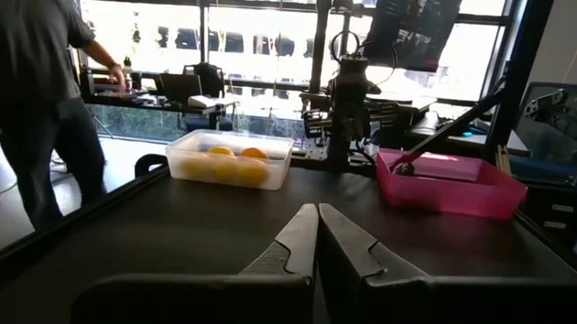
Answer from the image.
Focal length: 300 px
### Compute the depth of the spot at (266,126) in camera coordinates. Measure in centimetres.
332.3 centimetres

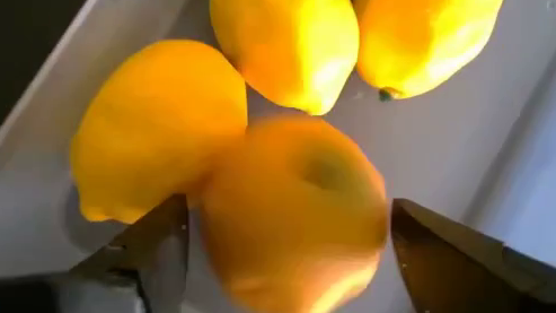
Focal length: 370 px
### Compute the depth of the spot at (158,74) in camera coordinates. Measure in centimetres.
11.4 centimetres

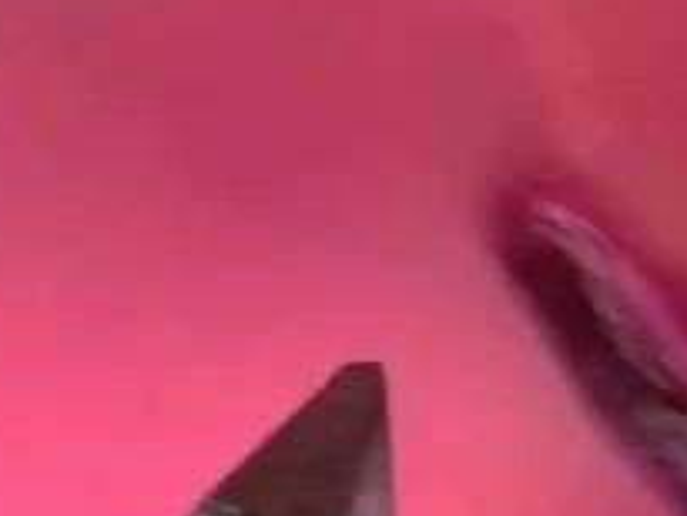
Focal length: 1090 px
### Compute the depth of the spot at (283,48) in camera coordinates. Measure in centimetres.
13.1 centimetres

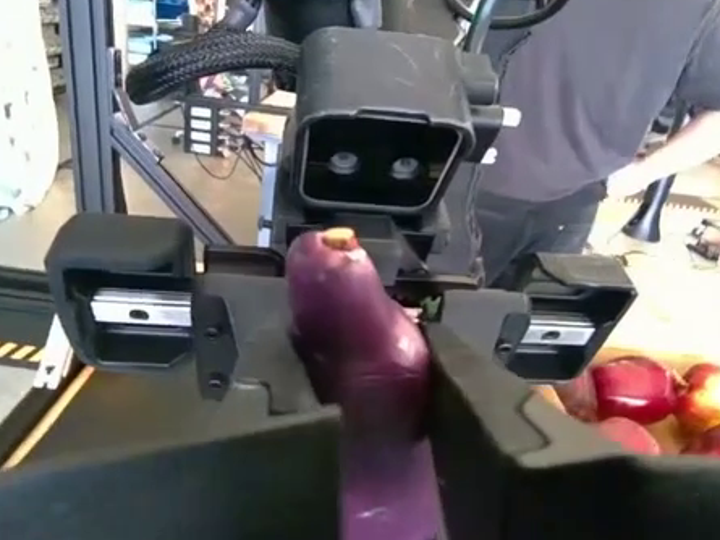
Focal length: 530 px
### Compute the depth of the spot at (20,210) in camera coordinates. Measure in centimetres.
302.7 centimetres

